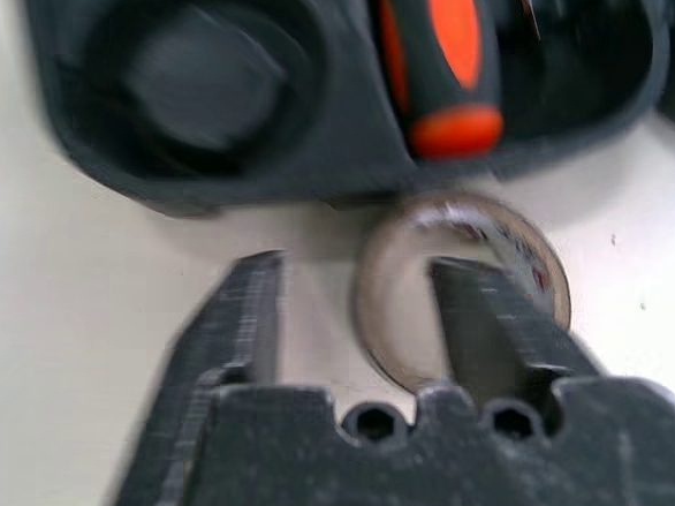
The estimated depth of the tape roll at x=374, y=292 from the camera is 11.2 centimeters.
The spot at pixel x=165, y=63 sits 11.0 centimeters from the camera.
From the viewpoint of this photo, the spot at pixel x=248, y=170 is 10.2 centimeters away.
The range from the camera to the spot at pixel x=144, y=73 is 10.9 centimeters.
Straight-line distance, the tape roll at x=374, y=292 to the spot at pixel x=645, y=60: 8.2 centimeters.
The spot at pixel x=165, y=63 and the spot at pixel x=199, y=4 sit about 1.8 centimeters from each other.
